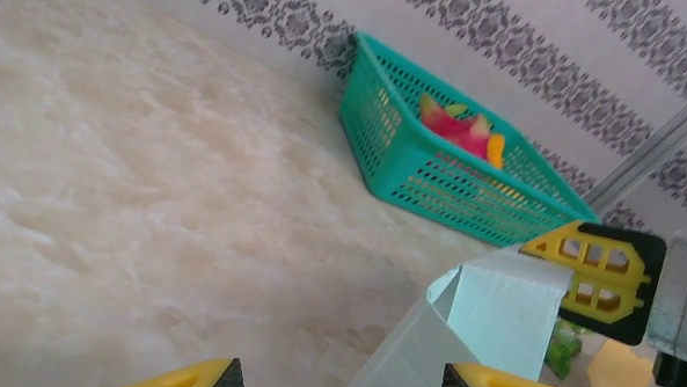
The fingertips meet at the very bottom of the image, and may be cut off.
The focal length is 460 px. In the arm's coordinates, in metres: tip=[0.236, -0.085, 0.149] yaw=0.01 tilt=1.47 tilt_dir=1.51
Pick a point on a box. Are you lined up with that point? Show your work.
Box: pixel (435, 370)
Where the gripper would land, going straight down: below the image
Offset right in the image: about 0.042 m
Offset up in the image: about 0.031 m
Image right, in the arm's axes = (cos(yaw), sin(yaw)) = (cos(0.01), sin(0.01)) = (1.000, 0.010)
Image up, in the arm's axes = (-sin(yaw), cos(yaw)) = (-0.010, 1.000)
Move = offset right * image right + offset up * image up = 0.042 * (1.000, 0.010) + 0.031 * (-0.010, 1.000) = (0.042, 0.031) m
Target = tip + move = (0.236, -0.085) + (0.042, 0.031) = (0.278, -0.054) m
Length of the move = sqrt(0.042^2 + 0.031^2) = 0.052 m
Lined up (within 0.02 m)? 0.052 >= 0.02, so no
